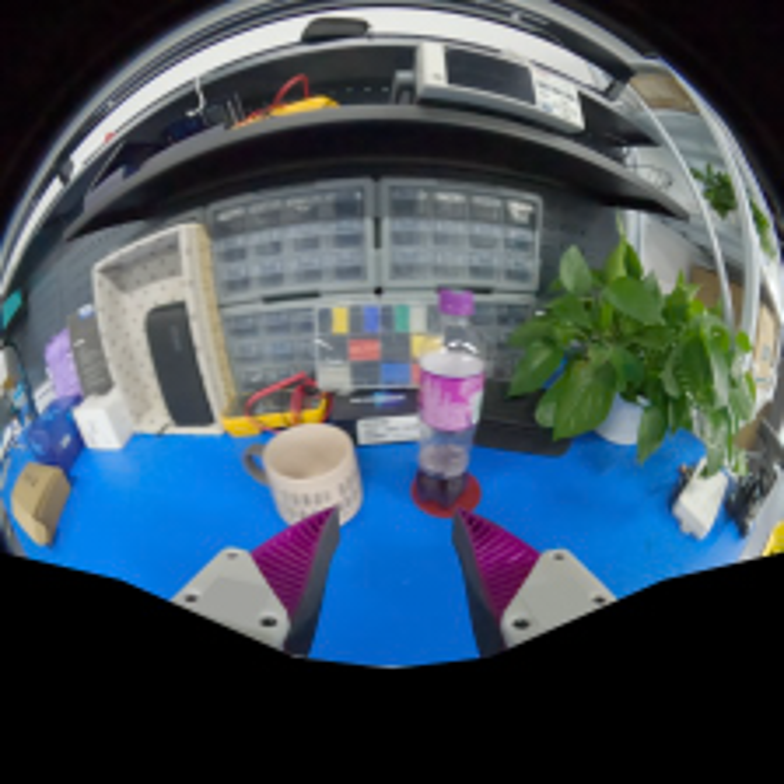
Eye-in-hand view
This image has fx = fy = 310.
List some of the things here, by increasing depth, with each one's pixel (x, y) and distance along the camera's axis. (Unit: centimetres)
clear plastic bottle: [453, 376], 24.9 cm
red round coaster: [470, 491], 35.7 cm
beige mug: [306, 470], 35.8 cm
black rectangular case: [169, 334], 37.1 cm
clear plastic drawer cabinet: [320, 236], 41.6 cm
clear plastic drawer cabinet: [432, 232], 42.8 cm

